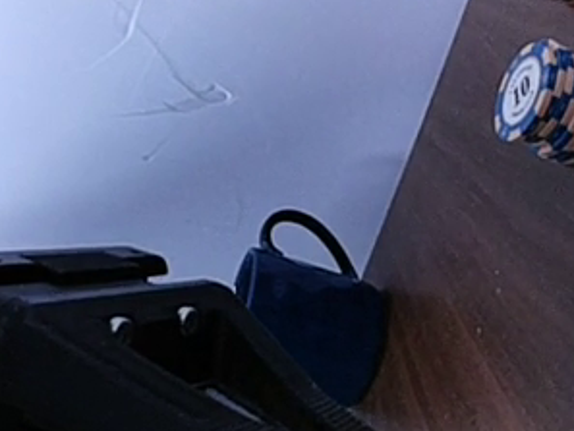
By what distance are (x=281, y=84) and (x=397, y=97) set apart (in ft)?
0.282

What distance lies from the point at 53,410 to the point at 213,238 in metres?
0.402

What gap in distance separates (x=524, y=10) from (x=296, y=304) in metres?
0.202

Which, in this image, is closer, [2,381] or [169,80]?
[2,381]

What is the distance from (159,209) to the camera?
1.656 ft

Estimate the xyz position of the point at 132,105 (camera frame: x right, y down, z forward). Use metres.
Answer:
(-0.115, -0.081, 0.474)

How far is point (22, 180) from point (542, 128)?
0.404 metres

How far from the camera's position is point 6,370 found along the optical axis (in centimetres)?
11.7

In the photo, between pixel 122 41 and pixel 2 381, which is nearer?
pixel 2 381

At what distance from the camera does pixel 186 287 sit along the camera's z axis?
0.151 metres

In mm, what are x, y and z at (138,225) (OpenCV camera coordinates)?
(-117, 7, 510)

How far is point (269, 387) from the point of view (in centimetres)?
13.8

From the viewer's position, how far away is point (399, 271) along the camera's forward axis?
39.0cm

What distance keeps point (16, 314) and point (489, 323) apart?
0.204m

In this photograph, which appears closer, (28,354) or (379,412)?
(28,354)

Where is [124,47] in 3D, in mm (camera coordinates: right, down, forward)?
(-118, -122, 458)

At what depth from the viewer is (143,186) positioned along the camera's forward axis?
498 millimetres

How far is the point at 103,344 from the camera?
116 millimetres

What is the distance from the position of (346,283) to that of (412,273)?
1.66 inches

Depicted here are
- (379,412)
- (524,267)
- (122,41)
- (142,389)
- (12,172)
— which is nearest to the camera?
(142,389)

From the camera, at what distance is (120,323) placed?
126 millimetres

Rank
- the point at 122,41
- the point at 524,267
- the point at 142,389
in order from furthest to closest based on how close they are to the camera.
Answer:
the point at 122,41 → the point at 524,267 → the point at 142,389

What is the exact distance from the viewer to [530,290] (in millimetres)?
240
